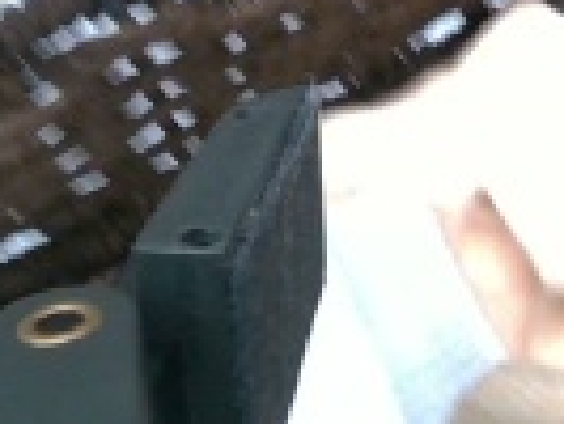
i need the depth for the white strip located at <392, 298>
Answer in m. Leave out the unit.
0.158
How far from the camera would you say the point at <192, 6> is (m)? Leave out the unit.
0.158
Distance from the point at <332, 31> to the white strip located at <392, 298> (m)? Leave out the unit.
0.053
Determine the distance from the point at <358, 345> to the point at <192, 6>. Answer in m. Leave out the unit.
0.064
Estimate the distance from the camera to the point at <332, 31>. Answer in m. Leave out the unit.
0.176
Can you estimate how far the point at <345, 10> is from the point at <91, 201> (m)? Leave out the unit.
0.061
